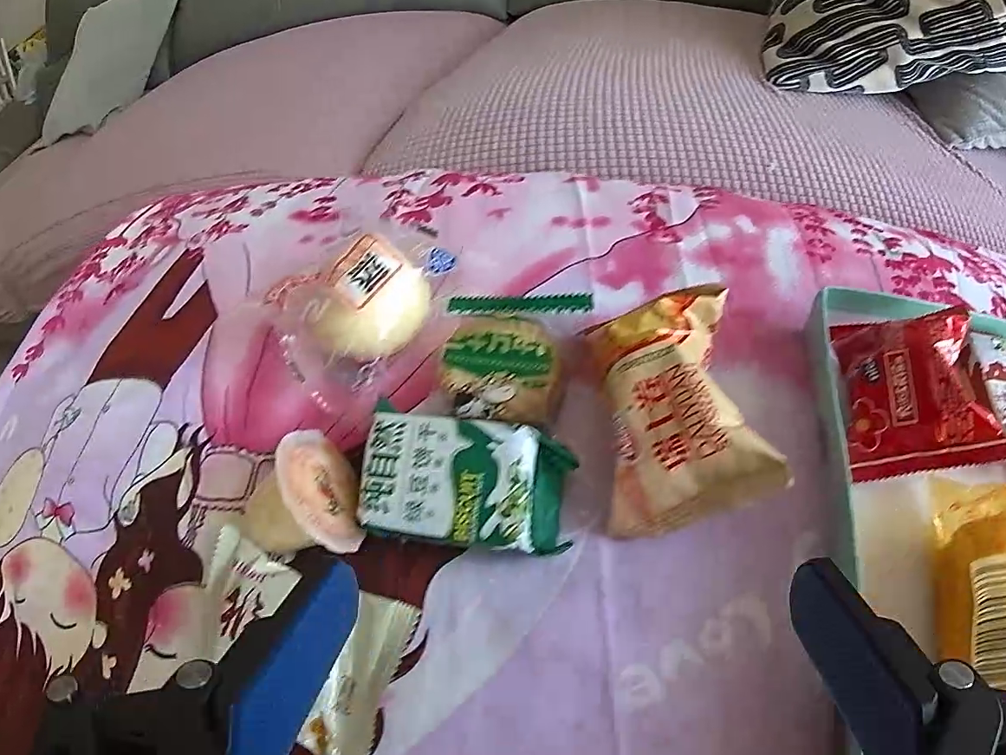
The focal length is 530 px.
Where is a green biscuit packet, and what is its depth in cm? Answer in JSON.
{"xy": [440, 479], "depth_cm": 16.9}
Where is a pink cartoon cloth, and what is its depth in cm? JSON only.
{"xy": [604, 749], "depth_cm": 14.3}
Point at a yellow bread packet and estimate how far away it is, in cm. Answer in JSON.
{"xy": [691, 459], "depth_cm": 16.0}
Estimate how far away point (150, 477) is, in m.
0.189
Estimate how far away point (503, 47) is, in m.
0.501
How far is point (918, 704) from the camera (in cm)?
5.9
